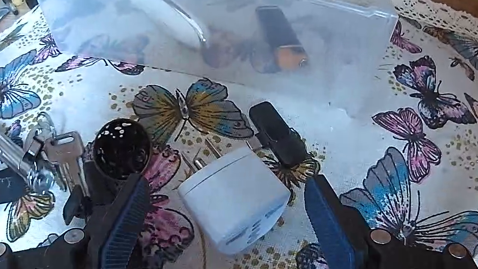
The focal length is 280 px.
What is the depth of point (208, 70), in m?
0.190
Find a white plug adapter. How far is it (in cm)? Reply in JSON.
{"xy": [236, 204], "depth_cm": 9.9}
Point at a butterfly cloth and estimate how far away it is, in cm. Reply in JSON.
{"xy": [440, 174], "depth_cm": 13.8}
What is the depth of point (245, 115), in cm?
17.4
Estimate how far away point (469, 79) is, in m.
0.192
